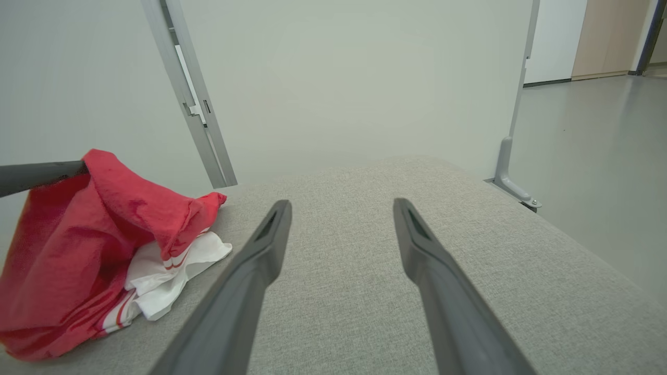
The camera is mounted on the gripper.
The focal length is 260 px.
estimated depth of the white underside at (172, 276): 26 cm
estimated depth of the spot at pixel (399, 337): 21 cm
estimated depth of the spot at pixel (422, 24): 71 cm
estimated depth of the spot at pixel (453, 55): 76 cm
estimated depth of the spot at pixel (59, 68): 59 cm
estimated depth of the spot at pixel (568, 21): 274 cm
